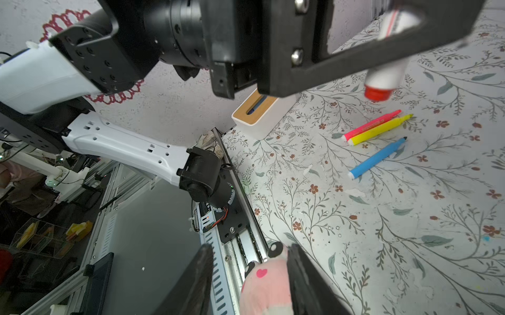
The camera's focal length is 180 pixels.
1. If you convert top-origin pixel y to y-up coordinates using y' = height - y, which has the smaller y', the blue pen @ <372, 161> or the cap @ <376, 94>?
The blue pen.
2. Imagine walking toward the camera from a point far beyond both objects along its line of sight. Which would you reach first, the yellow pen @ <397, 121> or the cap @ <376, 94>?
The yellow pen.
